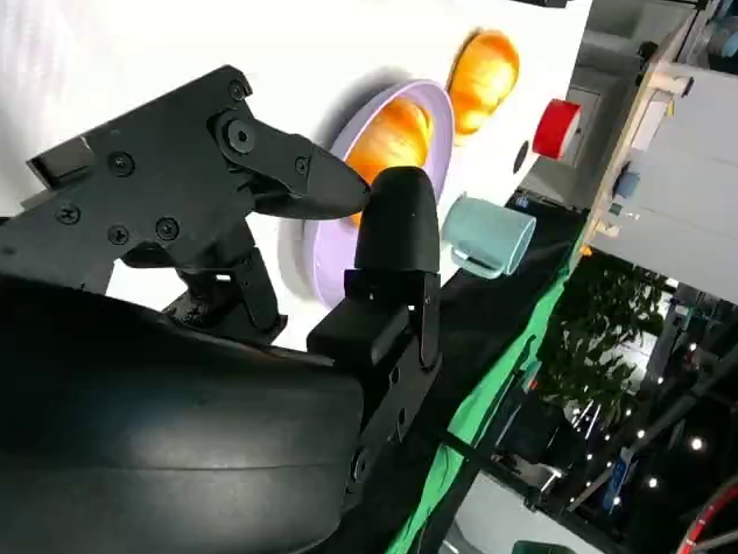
The direct distance between the point at (180, 39) and the plate @ (434, 98) works out to 22 centimeters.
A string stretched from the point at (684, 134) to the point at (578, 34) would measure 143 centimeters.
The picture puts the plate @ (434, 98) at a depth of 37 centimeters.
The point at (180, 39) lies at roughly 19 centimeters from the camera.
Of the point at (377, 39) and the point at (578, 34), the camera is closer to the point at (377, 39).
As the crow flies, the point at (377, 39) to the point at (630, 229) is 228 centimeters.
